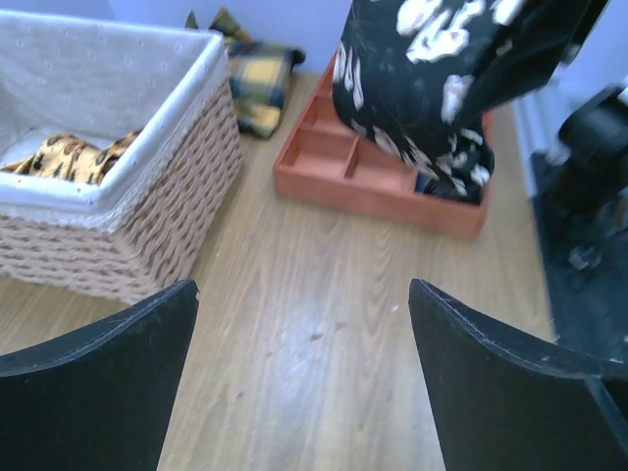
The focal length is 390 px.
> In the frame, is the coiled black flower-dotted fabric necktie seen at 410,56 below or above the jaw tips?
Above.
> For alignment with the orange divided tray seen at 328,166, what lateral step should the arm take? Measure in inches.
right: 0.9
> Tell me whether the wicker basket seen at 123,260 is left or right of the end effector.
left
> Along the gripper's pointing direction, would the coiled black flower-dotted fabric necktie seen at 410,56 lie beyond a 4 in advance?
No.
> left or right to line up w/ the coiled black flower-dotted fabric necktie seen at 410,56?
right
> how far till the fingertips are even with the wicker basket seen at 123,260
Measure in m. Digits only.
0.120
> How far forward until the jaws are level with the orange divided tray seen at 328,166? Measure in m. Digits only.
0.345
